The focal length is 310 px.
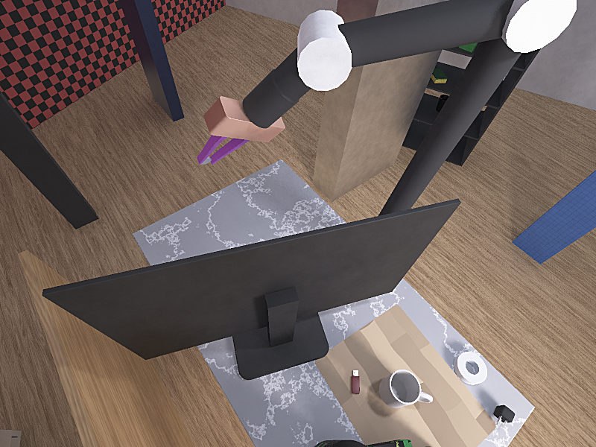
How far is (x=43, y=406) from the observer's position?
1222 mm

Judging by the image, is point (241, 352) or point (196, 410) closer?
point (241, 352)

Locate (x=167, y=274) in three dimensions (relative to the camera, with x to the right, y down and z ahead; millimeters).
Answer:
(-166, 65, 401)

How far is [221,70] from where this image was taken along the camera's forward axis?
2619 millimetres

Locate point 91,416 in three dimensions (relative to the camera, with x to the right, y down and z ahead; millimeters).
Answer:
(-386, 360, 587)

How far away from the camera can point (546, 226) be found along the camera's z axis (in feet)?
5.20

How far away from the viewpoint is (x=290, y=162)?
205.2 cm

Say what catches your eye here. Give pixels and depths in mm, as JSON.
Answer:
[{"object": "mug", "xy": [401, 390], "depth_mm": 721}, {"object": "monitor", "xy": [243, 284], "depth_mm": 491}, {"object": "plug", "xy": [503, 415], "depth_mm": 679}]

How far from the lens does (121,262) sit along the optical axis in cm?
158.4

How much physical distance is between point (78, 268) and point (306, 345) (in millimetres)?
1361

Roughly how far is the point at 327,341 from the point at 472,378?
1.125 ft

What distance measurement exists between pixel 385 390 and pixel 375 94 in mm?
1171

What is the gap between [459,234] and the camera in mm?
1801

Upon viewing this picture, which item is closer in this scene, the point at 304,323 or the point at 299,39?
the point at 299,39

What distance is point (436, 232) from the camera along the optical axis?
541 mm

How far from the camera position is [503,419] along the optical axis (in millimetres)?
689

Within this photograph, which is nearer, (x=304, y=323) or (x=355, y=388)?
(x=355, y=388)

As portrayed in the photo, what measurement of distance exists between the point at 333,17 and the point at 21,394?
169.3cm
